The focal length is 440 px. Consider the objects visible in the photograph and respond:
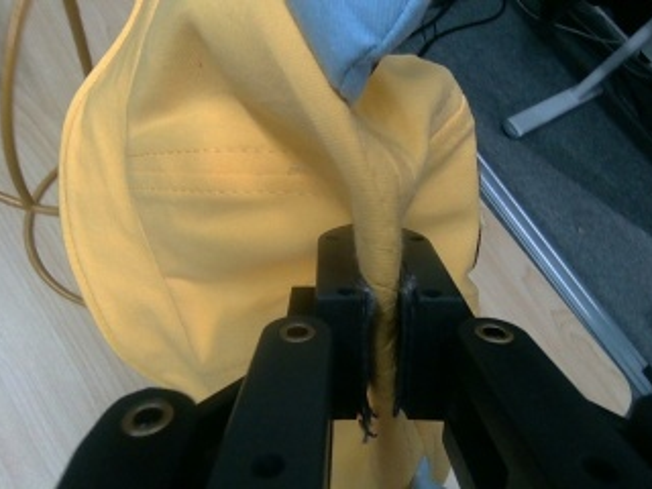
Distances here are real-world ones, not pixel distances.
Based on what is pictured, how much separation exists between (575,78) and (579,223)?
0.627 meters

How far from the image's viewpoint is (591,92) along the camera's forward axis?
1.549 metres

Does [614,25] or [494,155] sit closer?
[494,155]

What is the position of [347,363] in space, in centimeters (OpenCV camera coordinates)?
(0.4, 2.2, 8.1)

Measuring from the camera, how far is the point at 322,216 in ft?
0.432

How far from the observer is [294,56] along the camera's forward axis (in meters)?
0.085

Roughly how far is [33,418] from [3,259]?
0.127m

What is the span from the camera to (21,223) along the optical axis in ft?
1.190

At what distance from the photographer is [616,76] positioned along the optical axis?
1.673m

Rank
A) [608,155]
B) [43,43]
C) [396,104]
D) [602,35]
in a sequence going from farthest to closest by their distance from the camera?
1. [602,35]
2. [608,155]
3. [43,43]
4. [396,104]

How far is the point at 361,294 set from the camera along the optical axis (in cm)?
8.1

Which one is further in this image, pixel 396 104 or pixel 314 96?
pixel 396 104

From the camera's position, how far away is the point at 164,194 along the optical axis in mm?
149

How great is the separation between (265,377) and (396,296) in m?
0.036

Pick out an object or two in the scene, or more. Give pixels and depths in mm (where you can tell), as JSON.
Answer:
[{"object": "yellow hat", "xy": [231, 184], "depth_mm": 135}, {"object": "wire stand", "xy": [11, 137]}]

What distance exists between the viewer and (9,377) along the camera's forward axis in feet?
1.054

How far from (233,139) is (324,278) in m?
0.066

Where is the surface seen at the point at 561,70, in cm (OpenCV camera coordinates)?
(87.6, -64.9, 163.8)
